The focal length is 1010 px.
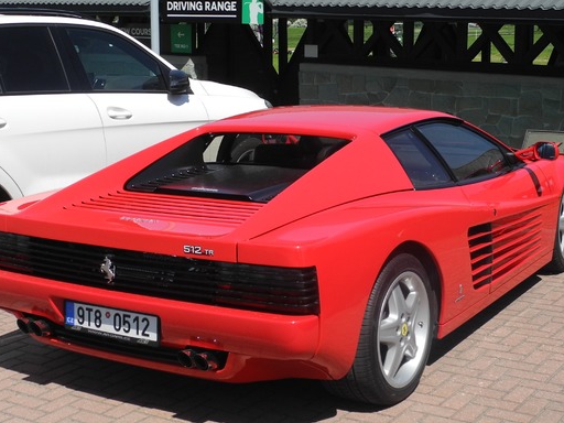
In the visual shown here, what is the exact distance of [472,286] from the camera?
5.69m

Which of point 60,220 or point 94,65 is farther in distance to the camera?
point 94,65

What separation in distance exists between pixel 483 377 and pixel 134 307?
1994mm

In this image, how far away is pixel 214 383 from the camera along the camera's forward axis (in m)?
5.48

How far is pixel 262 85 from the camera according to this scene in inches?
705

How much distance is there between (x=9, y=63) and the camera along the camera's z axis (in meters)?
7.32

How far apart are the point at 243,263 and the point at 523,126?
8.83m

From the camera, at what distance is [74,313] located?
4977mm

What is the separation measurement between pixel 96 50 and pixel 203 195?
118 inches

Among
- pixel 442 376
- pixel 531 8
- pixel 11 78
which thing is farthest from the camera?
pixel 531 8

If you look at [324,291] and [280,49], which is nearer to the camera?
[324,291]

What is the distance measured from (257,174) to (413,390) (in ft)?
4.82

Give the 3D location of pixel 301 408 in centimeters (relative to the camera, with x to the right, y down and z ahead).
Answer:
(10, 100, 511)

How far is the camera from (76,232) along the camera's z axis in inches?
194

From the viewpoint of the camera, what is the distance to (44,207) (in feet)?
17.5

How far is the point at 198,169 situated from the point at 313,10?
26.5ft

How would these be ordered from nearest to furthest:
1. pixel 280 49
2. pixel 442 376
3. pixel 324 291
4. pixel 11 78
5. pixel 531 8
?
pixel 324 291 < pixel 442 376 < pixel 11 78 < pixel 531 8 < pixel 280 49

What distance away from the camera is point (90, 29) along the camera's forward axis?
789 centimetres

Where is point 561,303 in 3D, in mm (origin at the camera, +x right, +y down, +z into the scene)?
(1924, 634, 6911)

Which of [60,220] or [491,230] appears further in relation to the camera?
[491,230]

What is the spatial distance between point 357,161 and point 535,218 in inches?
76.1

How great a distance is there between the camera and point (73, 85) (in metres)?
7.67

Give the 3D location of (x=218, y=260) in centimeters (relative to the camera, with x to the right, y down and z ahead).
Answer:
(-28, 22, 449)
